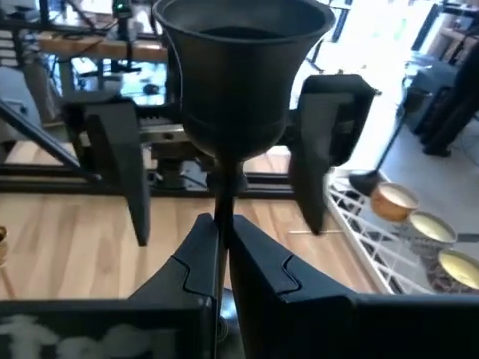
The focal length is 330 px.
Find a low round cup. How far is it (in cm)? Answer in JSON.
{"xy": [393, 208], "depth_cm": 46.5}
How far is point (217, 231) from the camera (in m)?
0.092
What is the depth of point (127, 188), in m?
0.155
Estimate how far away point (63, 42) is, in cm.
145.6
